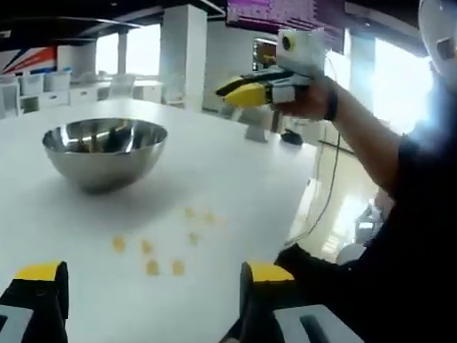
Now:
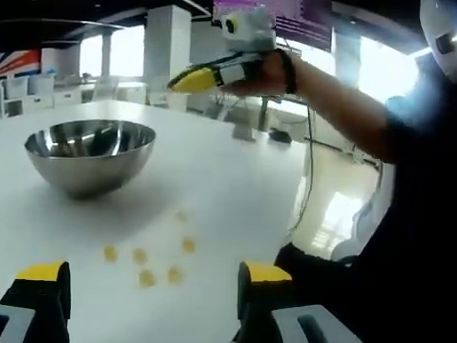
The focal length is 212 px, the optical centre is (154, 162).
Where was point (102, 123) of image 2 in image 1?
[117, 121]
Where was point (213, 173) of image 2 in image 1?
[223, 172]
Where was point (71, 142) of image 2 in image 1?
[87, 139]
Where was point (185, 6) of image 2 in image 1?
[201, 5]
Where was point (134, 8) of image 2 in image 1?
[150, 7]
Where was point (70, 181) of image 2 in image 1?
[84, 176]
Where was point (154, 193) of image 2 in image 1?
[165, 190]
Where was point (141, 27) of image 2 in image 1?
[157, 26]
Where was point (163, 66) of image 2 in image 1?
[179, 65]
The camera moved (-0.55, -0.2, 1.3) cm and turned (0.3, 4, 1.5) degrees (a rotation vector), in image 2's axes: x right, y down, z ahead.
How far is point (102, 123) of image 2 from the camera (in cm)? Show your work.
Match in image 1: (117, 121)
Lens distortion: small
With the camera's turn undone = (117, 121) rotated by (-0.3, -4, -1.5) degrees = (101, 123)
Parallax in x = 101 − 102 = -1 px, too small to triangulate
Estimated depth ≈ 38.7 cm
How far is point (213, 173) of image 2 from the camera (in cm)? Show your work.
Match in image 1: (223, 172)
Lens distortion: small
With the camera's turn undone = (223, 172) rotated by (-0.3, -4, -1.5) degrees = (207, 171)
Parallax in x = 207 − 213 = -6 px, too small to triangulate
Estimated depth ≈ 40.2 cm
